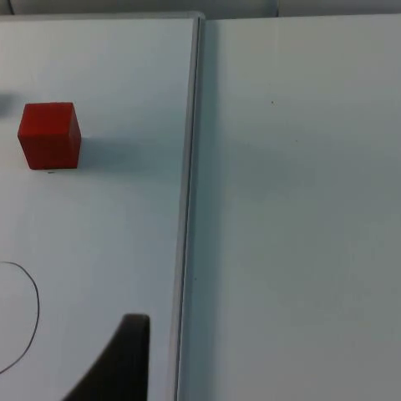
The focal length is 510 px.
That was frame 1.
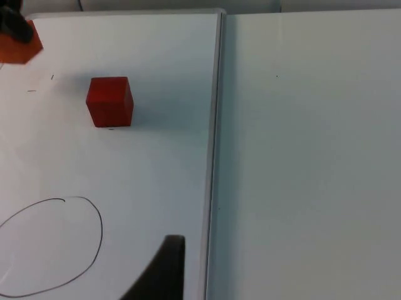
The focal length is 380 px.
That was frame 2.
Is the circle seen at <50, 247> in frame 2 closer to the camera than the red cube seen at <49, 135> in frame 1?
yes
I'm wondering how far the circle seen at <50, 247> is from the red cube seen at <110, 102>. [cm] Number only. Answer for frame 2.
19.5
